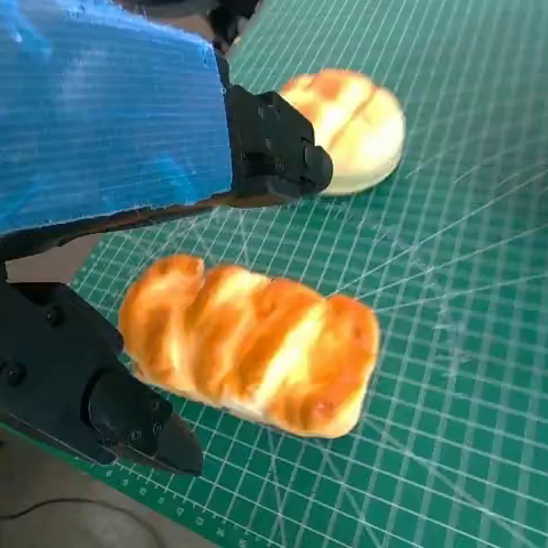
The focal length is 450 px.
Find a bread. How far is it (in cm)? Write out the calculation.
Location: (354, 114)
Opposite edges: (327, 69), (377, 183)
Size in pixels = √((377 - 327)² + (183 - 69)²) = 124 px
Real size ≈ 6.7 cm
Distance = focal length · real size / size in pixels = 450 · 6.7 / 124 = 24.3 cm
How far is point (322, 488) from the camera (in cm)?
17.3
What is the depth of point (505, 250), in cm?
20.8
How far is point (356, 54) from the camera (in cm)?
32.7
